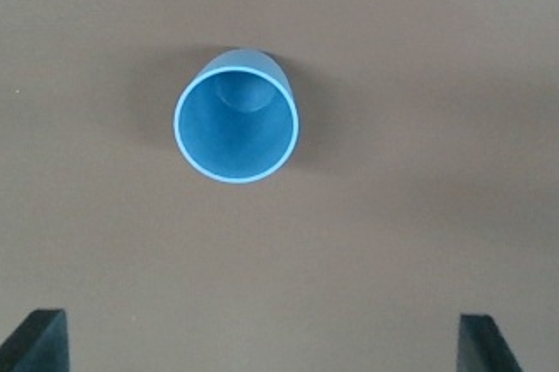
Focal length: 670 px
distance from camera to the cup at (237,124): 20 inches.
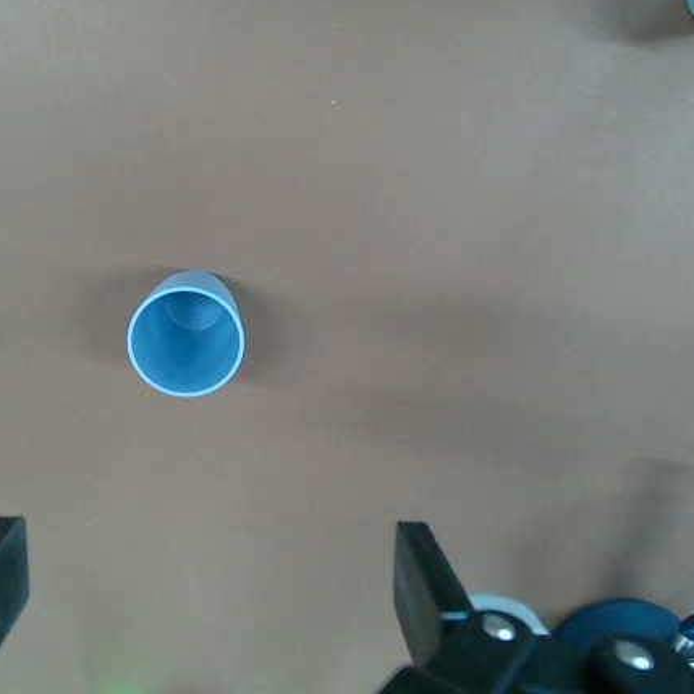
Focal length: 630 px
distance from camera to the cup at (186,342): 20 inches.
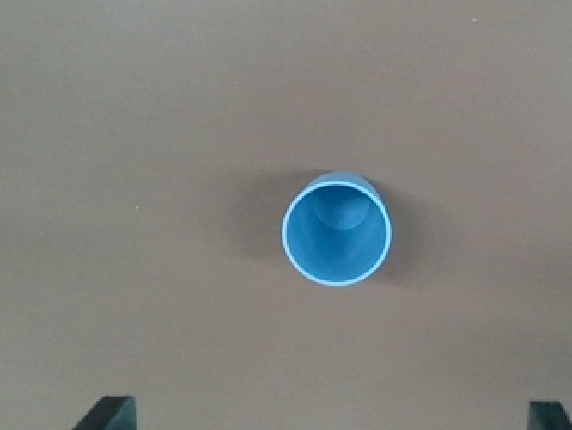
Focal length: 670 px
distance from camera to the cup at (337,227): 23 inches.
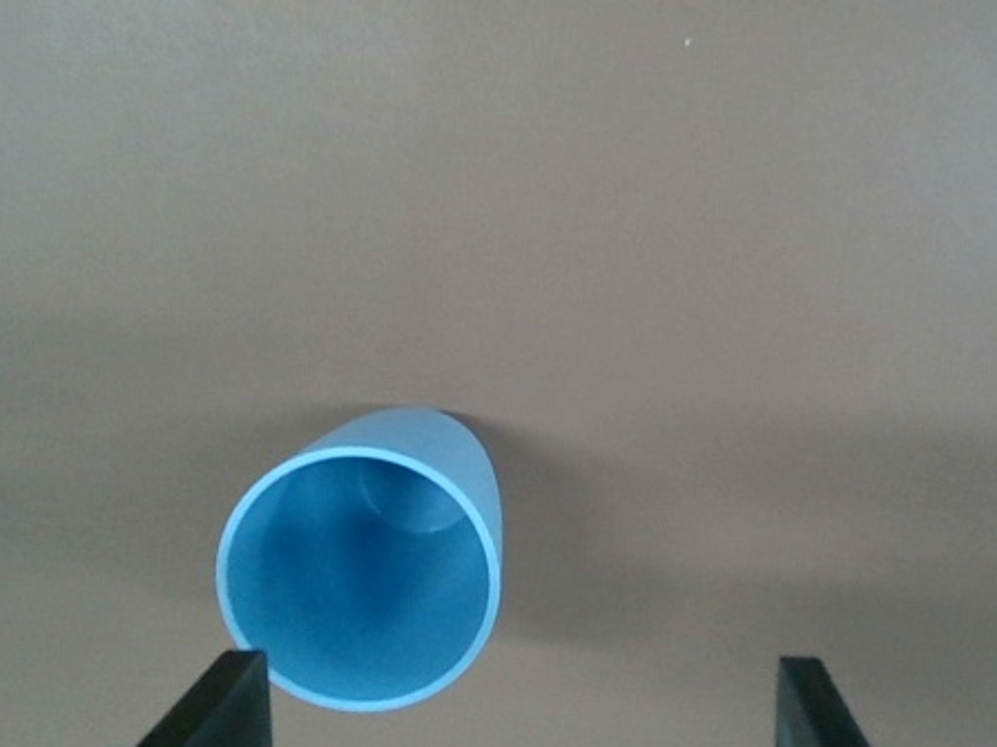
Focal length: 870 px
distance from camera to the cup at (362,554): 13 inches.
